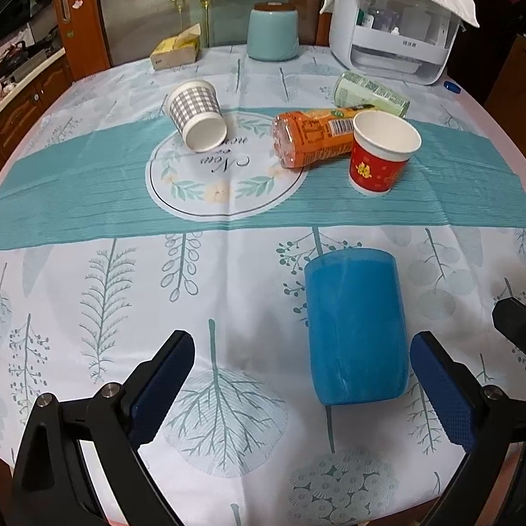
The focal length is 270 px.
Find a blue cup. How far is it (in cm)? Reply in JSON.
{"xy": [354, 326], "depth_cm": 16.3}
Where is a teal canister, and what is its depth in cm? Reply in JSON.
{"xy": [274, 32], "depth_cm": 40.0}
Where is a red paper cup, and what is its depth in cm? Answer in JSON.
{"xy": [378, 153], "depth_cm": 22.8}
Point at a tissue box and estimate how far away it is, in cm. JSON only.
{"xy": [175, 50], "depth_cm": 40.9}
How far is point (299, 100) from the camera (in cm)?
37.9
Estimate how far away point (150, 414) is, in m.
0.067
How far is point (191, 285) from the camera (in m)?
0.218
